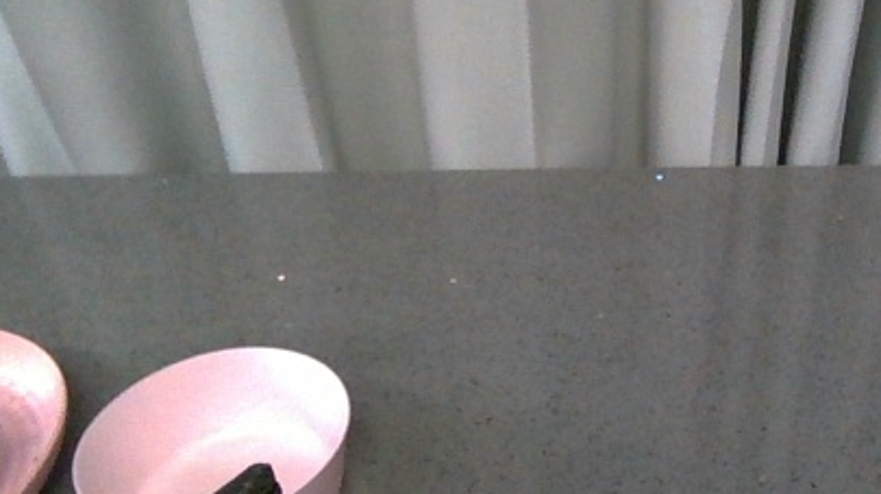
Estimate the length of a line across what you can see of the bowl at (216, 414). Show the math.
Real span ≈ 11.5 cm
Edges: (80, 444), (341, 452)
Apparent span = sqrt((341 - 80)^2 + (452 - 444)^2) = 261 px
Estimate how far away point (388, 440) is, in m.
0.448
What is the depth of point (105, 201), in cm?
68.5
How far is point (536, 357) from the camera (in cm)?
51.0
